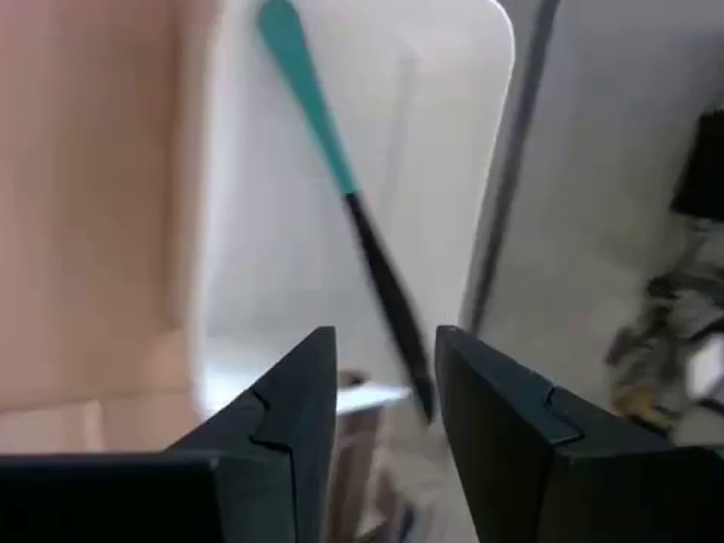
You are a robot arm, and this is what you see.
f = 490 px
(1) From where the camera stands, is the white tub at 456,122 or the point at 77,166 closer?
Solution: point at 77,166
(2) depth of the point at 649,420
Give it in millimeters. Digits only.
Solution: 2769
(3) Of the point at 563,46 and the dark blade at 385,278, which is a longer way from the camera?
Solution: point at 563,46
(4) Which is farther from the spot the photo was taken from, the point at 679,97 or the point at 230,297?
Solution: point at 679,97
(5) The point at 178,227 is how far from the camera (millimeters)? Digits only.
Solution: 252
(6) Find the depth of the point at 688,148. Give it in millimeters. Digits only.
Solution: 2208
